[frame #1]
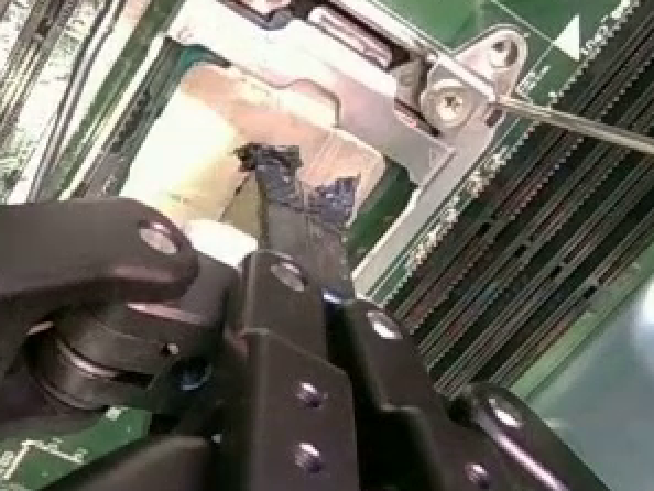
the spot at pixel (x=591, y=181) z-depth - 18cm
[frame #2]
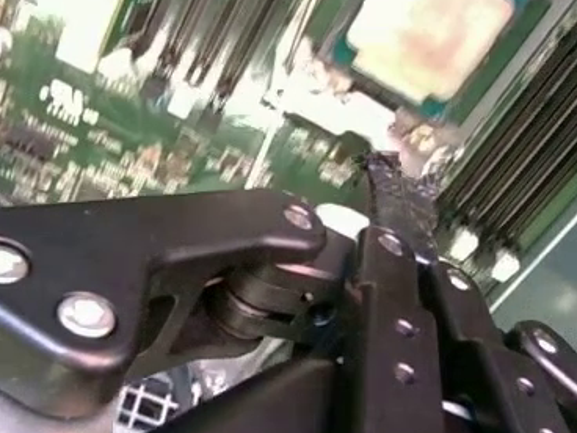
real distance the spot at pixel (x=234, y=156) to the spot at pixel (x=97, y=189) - 5cm
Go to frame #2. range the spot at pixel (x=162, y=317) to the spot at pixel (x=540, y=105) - 17cm
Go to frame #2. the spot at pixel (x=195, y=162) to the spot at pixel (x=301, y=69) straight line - 6cm
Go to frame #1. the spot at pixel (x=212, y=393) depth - 10cm
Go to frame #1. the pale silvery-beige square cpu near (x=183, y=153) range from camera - 16cm
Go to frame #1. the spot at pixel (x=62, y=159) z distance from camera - 16cm
